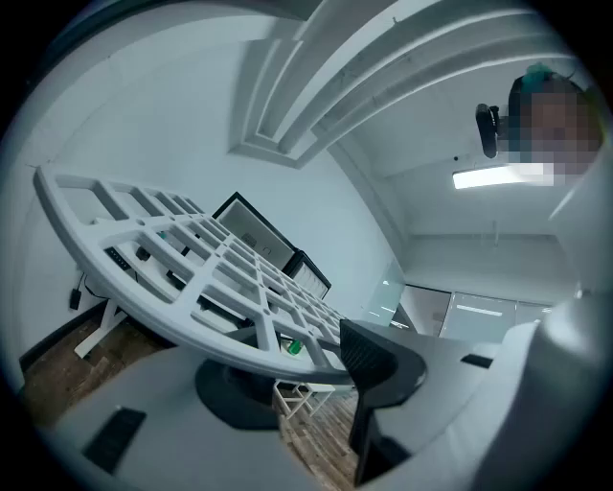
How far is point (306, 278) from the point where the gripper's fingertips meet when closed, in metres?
0.677

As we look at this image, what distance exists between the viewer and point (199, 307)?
49.2cm

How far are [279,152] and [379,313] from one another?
2536 millimetres

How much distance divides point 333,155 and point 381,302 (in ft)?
7.244

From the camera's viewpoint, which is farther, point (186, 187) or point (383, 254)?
point (383, 254)

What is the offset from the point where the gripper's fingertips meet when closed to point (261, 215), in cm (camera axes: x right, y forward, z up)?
(-22.3, 51.9, 19.7)

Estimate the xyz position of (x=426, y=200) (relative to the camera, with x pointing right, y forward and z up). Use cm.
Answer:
(178.1, 176.6, 69.3)

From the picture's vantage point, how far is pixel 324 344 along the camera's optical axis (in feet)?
0.307

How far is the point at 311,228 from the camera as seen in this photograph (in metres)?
1.392

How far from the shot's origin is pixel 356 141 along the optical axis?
1650mm

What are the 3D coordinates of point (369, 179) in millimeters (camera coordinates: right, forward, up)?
(865, 1862, 956)

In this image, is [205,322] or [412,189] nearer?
[205,322]

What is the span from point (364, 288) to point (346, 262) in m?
0.521

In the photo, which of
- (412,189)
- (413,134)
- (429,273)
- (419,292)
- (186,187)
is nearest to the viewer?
(186,187)

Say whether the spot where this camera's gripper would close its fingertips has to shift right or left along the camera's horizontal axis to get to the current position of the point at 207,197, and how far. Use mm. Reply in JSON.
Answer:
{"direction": "left", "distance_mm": 753}

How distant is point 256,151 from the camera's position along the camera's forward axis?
1.101m

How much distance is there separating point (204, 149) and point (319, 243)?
122.7 centimetres

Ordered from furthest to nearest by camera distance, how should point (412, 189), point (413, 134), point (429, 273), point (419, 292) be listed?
point (419, 292) > point (429, 273) > point (412, 189) > point (413, 134)

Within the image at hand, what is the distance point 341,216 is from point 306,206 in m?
0.470

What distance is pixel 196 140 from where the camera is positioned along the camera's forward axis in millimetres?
582

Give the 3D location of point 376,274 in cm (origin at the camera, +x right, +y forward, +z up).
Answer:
(99.2, 196.0, -40.6)

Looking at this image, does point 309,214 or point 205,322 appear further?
point 309,214

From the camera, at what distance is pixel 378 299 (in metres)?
2.003

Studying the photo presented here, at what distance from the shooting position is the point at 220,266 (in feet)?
0.280

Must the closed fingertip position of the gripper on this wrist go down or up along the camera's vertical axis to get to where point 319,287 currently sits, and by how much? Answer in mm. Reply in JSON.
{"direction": "down", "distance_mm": 197}

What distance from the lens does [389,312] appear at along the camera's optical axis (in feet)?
7.137

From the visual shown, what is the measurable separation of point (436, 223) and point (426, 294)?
1463mm
